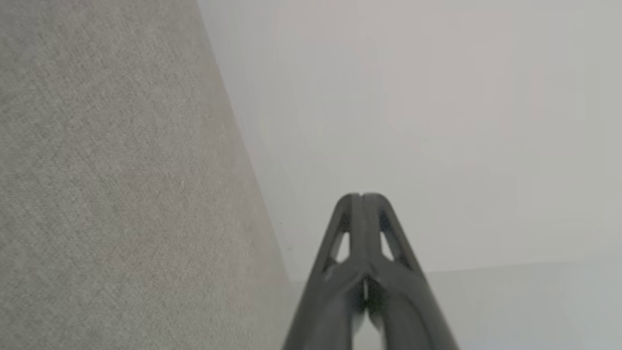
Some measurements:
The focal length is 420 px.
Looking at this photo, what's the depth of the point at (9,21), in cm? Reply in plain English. The point at (9,21) is at a depth of 18.4 centimeters.
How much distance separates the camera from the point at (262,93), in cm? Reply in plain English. Along the camera's viewing axis, the point at (262,93) is 64.5 centimeters out.
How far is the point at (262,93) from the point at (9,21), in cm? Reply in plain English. Taking depth into account, the point at (262,93) and the point at (9,21) are 46.8 centimeters apart.
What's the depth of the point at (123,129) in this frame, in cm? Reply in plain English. The point at (123,129) sits 25.4 centimeters from the camera.
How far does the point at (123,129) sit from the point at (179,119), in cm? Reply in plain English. The segment joining the point at (179,119) and the point at (123,129) has a length of 7.1 centimeters.
